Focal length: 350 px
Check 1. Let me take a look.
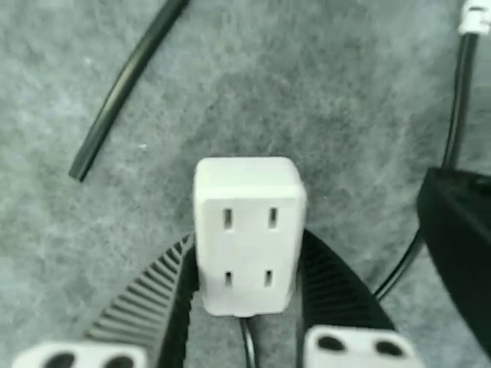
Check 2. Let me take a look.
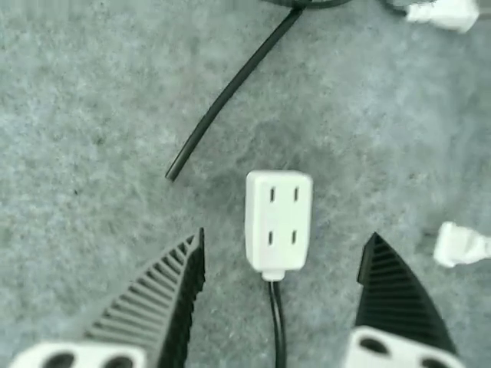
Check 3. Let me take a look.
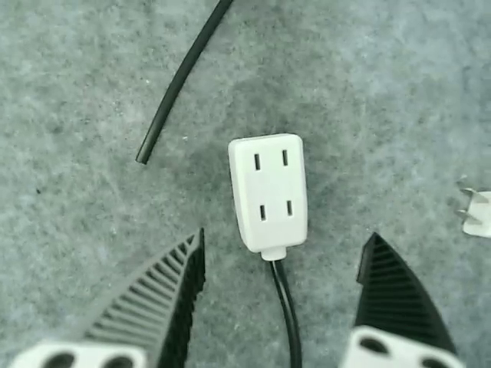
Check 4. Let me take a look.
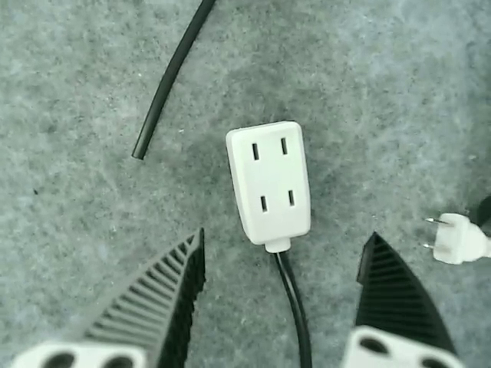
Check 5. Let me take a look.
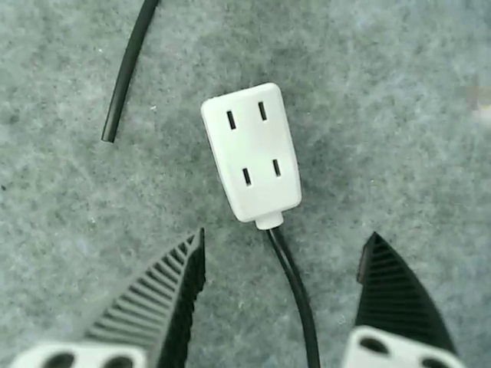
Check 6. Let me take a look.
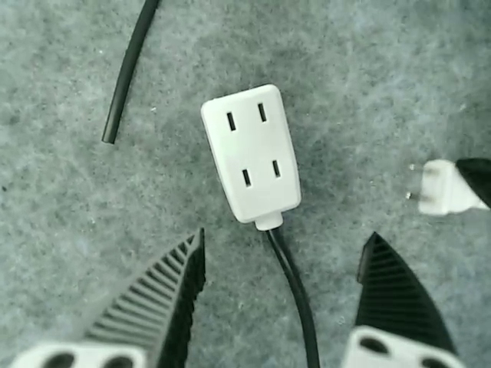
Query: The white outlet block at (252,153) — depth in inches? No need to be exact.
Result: 5
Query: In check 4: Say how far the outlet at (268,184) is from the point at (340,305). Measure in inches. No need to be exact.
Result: 3
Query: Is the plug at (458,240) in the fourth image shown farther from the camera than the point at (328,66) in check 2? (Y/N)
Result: N.
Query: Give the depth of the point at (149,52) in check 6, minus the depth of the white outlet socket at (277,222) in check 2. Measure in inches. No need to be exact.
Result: -1
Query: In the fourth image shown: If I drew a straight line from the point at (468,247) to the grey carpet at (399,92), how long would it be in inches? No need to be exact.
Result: 3
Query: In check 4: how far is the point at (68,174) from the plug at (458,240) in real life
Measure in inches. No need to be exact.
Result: 7
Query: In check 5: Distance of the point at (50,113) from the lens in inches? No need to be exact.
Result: 6
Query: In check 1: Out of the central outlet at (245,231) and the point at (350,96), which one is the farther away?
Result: point at (350,96)
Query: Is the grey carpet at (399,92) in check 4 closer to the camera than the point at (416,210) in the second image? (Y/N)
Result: Y.
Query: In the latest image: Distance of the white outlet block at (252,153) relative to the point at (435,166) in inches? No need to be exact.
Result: 4
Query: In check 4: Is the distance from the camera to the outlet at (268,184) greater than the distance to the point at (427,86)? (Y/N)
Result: N.
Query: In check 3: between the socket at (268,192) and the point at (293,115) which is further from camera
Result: point at (293,115)
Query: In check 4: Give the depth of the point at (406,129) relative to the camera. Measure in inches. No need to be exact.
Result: 7
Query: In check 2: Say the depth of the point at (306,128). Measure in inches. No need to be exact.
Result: 8
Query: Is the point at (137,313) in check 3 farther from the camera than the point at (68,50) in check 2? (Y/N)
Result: N.
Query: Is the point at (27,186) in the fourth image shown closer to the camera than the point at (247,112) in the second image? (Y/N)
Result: Y.
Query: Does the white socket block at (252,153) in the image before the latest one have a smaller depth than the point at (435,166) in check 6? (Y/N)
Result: Y.
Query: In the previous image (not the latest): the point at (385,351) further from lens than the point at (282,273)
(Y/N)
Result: N.
